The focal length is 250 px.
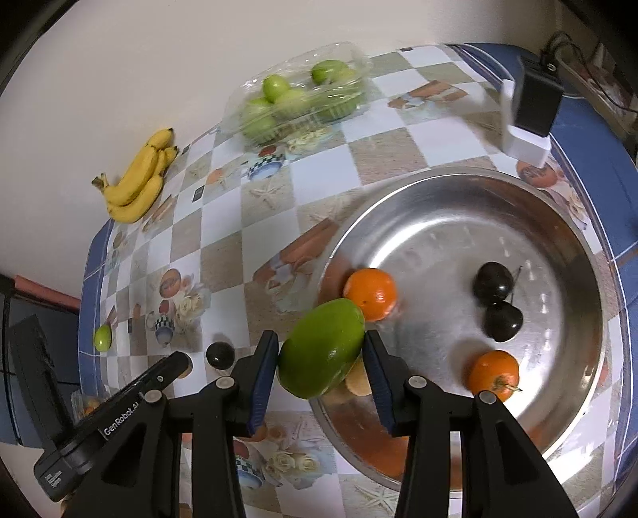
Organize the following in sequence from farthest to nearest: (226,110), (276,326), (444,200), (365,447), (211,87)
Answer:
(211,87) → (226,110) → (276,326) → (444,200) → (365,447)

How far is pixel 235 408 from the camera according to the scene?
0.067 meters

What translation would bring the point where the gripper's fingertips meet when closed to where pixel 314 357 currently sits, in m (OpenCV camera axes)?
(-0.002, 0.000, -0.026)

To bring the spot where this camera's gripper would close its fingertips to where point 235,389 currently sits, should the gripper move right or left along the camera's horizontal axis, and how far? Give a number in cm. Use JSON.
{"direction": "left", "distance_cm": 2.8}

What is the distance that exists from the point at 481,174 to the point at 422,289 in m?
0.100

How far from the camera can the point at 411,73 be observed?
0.230 m

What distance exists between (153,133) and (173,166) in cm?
8.6

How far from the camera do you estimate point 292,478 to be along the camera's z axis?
0.164m

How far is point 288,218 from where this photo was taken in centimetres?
23.4

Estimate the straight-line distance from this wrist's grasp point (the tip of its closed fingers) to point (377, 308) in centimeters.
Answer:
4.9

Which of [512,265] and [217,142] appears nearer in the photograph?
[512,265]

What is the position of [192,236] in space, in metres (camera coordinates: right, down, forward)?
(-0.163, -0.049, 0.288)

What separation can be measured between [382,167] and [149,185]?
399mm

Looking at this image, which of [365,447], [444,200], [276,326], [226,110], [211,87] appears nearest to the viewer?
[365,447]

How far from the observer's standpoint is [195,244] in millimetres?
281

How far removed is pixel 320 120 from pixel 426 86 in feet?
0.480

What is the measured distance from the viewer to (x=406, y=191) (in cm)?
16.4

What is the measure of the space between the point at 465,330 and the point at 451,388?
44 mm

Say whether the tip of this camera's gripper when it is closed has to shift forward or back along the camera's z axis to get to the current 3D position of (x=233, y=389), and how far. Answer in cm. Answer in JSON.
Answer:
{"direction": "back", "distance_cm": 5.8}

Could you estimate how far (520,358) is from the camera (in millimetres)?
127

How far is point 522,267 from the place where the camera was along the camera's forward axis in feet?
0.462

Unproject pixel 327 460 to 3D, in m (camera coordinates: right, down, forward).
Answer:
(0.008, 0.155, 0.161)

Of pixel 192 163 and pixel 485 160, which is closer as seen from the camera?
pixel 485 160

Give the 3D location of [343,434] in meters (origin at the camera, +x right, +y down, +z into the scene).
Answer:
(0.017, 0.107, 0.138)

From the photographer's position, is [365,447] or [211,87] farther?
[211,87]

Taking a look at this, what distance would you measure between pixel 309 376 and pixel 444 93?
32.0 centimetres

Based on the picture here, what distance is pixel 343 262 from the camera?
6.94 inches
